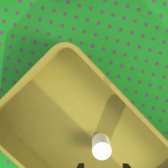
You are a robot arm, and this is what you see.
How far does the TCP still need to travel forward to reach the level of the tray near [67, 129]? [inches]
2
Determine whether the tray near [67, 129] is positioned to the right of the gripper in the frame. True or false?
false
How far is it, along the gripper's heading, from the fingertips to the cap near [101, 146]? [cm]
3
